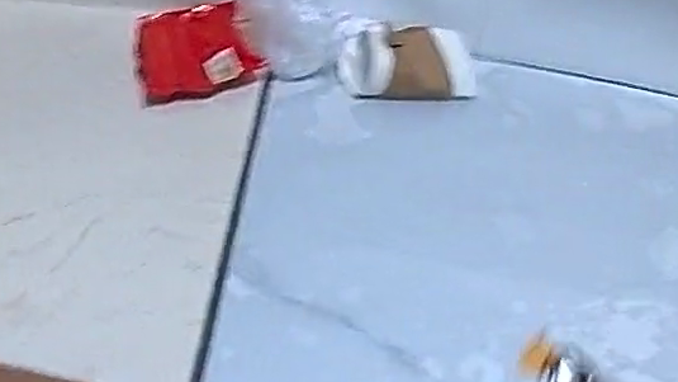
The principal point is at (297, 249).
Input: Estimate where the red foil packet is relative to the camera in 3D, returning x, y, z in mm with axes x right, y up, z backward.
Output: [-66, 111, -535]
Input: Provide the 3D position vector of the tipped brown paper cup in the camera's frame, axes x right, y up, z backward, in mm.
Output: [85, 104, -534]
